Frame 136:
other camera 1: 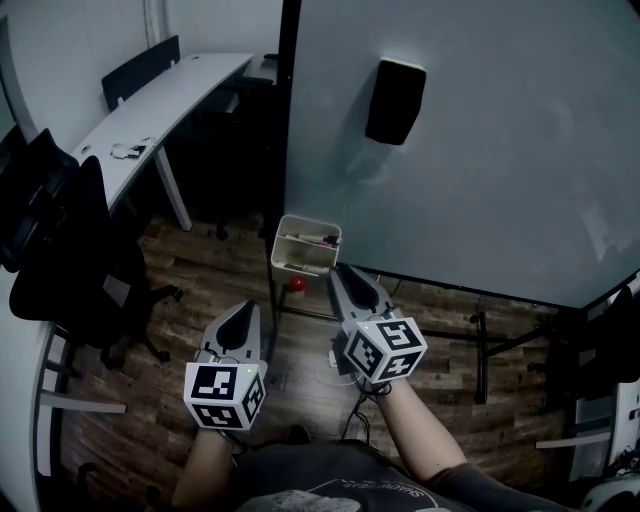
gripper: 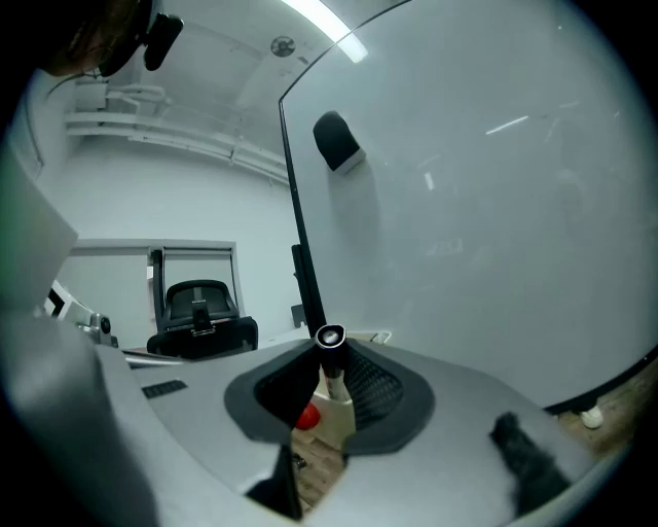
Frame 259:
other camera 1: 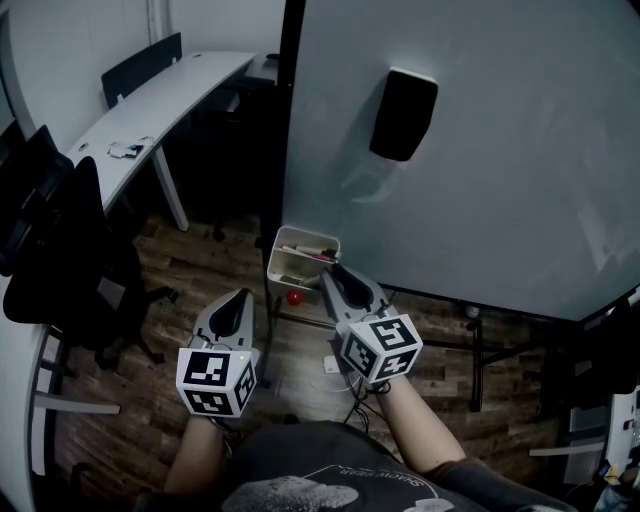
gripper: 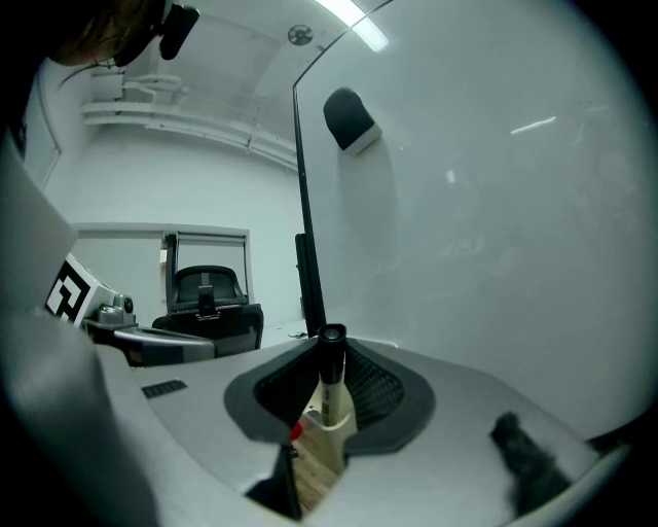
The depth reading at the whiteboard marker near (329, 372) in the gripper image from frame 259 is 96 millimeters.
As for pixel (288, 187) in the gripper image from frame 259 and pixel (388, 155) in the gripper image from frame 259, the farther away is pixel (288, 187) in the gripper image from frame 259.
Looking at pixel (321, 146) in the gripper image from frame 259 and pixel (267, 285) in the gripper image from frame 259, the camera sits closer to pixel (321, 146) in the gripper image from frame 259.
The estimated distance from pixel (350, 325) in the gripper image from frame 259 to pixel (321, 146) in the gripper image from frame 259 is 287 millimeters.
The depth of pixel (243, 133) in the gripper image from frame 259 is 1322 millimeters.
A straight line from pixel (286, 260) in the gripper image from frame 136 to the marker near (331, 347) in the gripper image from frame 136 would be 1998 millimeters long.
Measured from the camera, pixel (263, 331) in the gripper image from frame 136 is 1516 millimeters away.
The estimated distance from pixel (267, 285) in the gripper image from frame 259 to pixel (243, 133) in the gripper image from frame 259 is 1787 millimeters.
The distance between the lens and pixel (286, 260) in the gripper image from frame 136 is 1999 millimeters.
